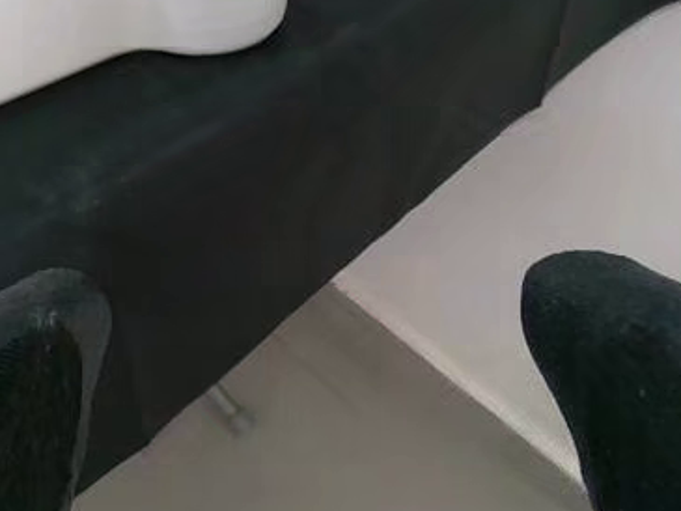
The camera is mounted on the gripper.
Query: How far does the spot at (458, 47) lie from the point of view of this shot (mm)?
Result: Looks like 307 millimetres.
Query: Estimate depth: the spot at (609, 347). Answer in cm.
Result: Roughly 8.4 centimetres.
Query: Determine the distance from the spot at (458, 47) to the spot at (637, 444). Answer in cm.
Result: Best guess: 24.9 centimetres.
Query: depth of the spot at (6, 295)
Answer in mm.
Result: Estimated at 83 millimetres.
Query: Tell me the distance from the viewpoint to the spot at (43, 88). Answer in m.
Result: The spot at (43, 88) sits about 0.228 metres away.
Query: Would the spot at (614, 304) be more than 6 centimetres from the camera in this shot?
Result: yes
